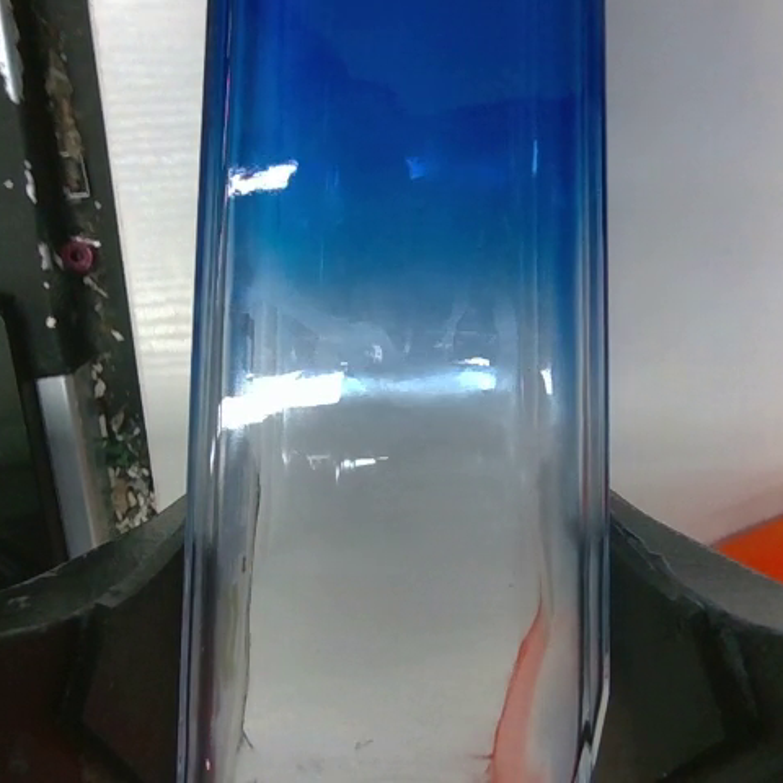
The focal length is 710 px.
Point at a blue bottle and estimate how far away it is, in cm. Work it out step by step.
Location: (395, 645)
Edges: (194, 391), (604, 391)
Size in the image = 604 − 194 = 410 px
Physical size ≈ 5.8 cm
Distance = focal length × physical size ÷ size in the image = 710 × 5.8 ÷ 410 = 10.0 cm
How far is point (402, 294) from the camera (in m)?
0.10
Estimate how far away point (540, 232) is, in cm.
10.0
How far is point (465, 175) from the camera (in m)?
0.10
